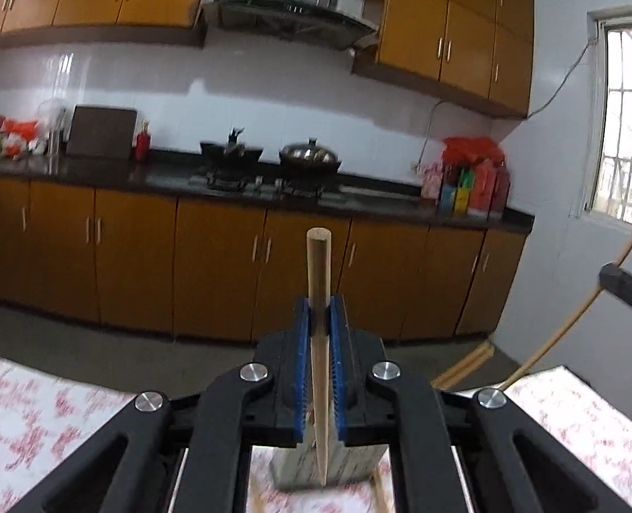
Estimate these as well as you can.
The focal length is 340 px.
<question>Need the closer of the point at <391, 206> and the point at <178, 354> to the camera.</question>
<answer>point at <178, 354></answer>
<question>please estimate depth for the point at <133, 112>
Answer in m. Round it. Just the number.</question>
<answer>1.6</answer>
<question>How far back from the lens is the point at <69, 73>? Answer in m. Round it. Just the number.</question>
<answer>1.4</answer>
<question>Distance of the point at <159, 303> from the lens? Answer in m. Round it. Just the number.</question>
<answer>1.5</answer>
